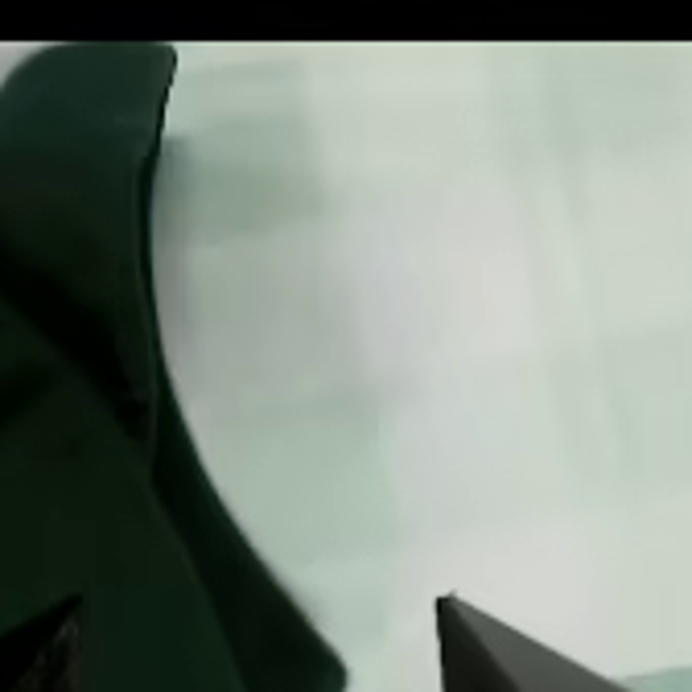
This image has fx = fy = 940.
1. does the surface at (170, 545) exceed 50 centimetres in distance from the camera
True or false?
false
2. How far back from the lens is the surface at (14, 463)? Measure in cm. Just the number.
22.4
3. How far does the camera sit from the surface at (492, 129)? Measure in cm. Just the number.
22.7
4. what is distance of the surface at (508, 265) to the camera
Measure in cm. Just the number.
22.6
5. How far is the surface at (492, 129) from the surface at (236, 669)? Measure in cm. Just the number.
14.1
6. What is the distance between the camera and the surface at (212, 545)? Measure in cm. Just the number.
22.4
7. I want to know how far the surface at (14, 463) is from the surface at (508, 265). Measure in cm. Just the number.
12.7
